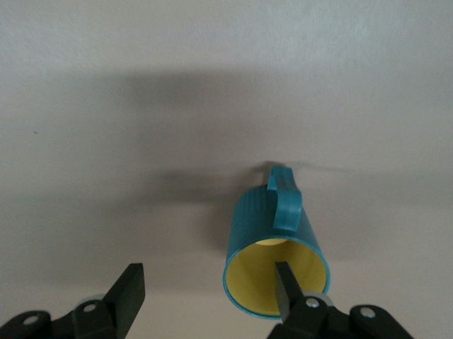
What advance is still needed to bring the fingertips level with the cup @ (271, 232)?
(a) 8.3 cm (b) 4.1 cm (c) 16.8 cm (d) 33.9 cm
b
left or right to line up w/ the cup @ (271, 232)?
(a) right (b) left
a
